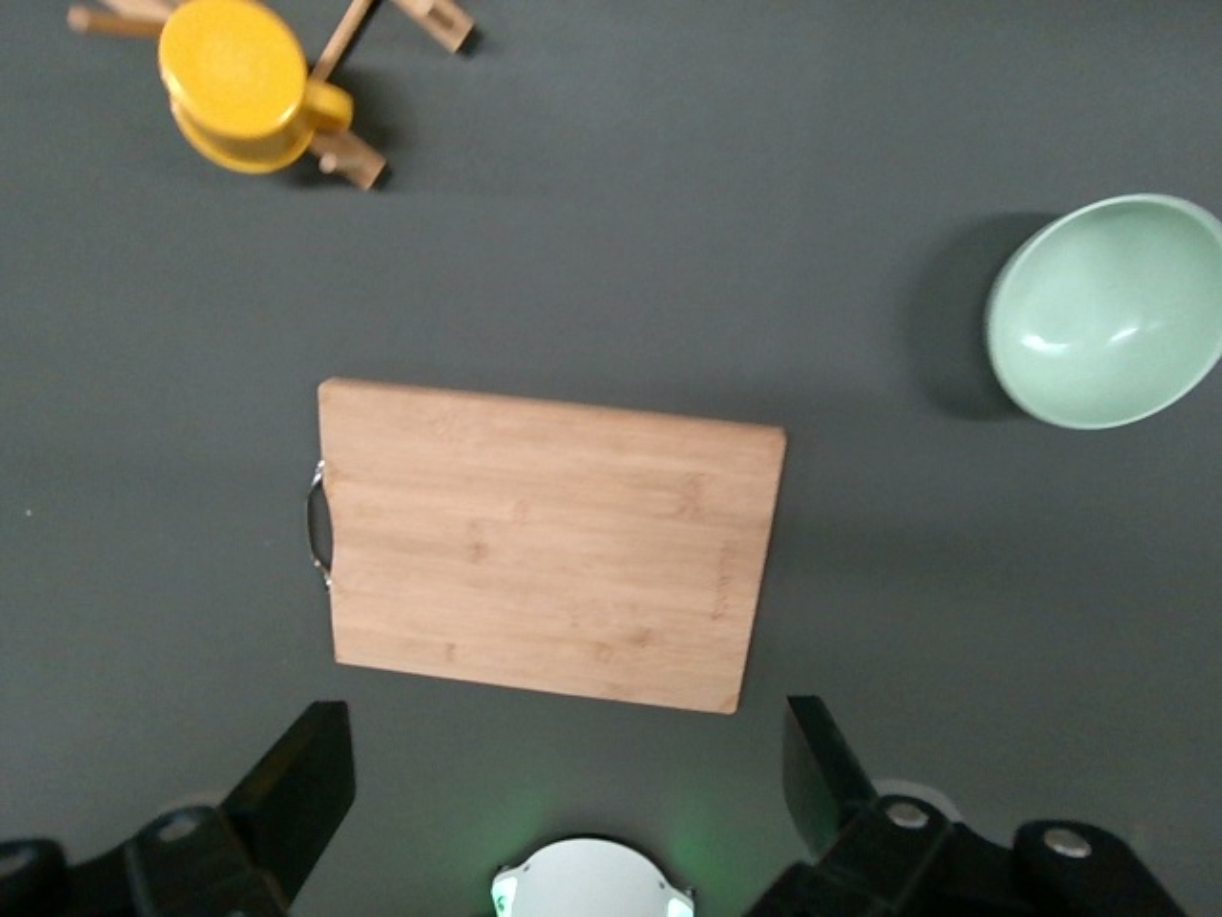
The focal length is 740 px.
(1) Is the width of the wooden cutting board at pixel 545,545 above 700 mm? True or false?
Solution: False
